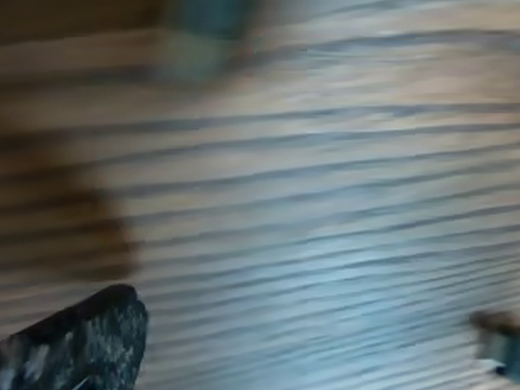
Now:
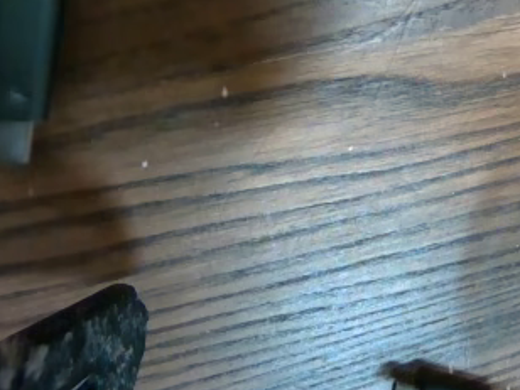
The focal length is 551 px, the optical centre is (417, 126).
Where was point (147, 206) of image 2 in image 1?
[293, 139]
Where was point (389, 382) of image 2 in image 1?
[477, 330]
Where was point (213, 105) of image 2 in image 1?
[371, 44]
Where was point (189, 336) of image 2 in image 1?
[307, 271]
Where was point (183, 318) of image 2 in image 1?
[305, 252]
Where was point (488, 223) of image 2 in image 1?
out of view
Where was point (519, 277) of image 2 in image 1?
out of view
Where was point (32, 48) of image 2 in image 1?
out of view
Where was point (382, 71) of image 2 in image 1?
out of view
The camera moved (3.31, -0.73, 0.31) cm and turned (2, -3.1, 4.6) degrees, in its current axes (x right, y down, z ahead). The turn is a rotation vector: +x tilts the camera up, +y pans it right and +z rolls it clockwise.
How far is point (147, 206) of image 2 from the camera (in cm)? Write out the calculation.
In image 1: (293, 139)
Lens distortion: small
Corrected for the turn = (293, 139) rotated by (-2, 3.1, -4.6) degrees = (326, 167)
Disparity in x = 326 - 147 = 179 px
Pixels from centre = 326 - 417 = -91 px
Depth = (focal length × move right - pixels from centre × move ahead) / disparity = (551 × 3.31 - (-91) × 0.31) / 179 = (1823.81 - (-28.21)) / 179 = 1852.02 / 179 = 10.3 cm
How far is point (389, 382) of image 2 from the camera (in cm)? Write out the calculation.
In image 1: (477, 330)
Lens distortion: small
Corrected for the turn = (477, 330) rotated by (-2, 3.1, -4.6) degrees = (526, 347)
Disparity in x = 526 - 389 = 137 px
Pixels from centre = 526 - 417 = 109 px
Depth = (focal length × move right - pixels from centre × move ahead) / disparity = (551 × 3.31 - 109 × 0.31) / 137 = (1823.81 - 33.79) / 137 = 1790.02 / 137 = 13.1 cm
